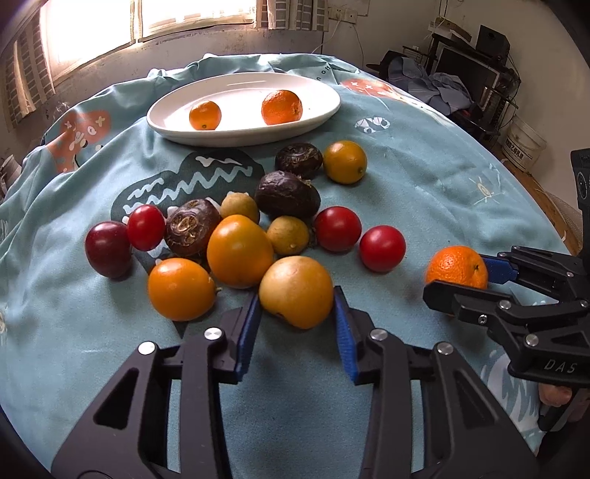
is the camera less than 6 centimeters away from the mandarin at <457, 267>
no

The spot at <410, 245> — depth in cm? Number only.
15.6

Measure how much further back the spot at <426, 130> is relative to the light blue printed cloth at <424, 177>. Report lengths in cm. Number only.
6.5

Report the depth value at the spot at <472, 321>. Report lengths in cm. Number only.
8.0

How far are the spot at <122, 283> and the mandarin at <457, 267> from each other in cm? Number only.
21.2

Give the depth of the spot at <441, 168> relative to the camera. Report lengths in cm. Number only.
21.8

